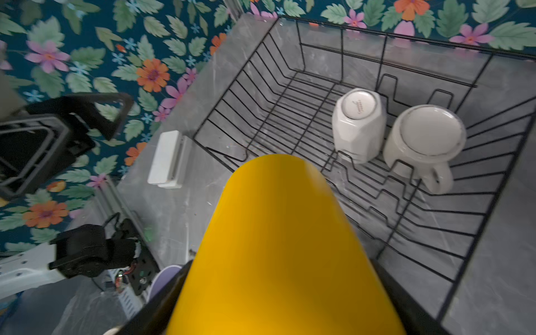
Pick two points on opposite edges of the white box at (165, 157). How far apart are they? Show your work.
Actual size ≈ 9.0 cm
Edges: (154, 154), (187, 164)
Size in pixels = √((187 − 154)² + (164 − 154)²) = 34 px
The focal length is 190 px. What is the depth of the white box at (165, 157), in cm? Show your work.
Distance from the camera = focal length × actual size ÷ size in pixels = 190 × 9.0 ÷ 34 = 50.3 cm
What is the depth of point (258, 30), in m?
0.636
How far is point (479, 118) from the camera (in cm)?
33.0
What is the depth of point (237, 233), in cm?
6.8
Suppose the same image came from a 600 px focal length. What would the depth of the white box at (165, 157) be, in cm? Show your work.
Distance from the camera = focal length × actual size ÷ size in pixels = 600 × 9.0 ÷ 34 = 158.8 cm
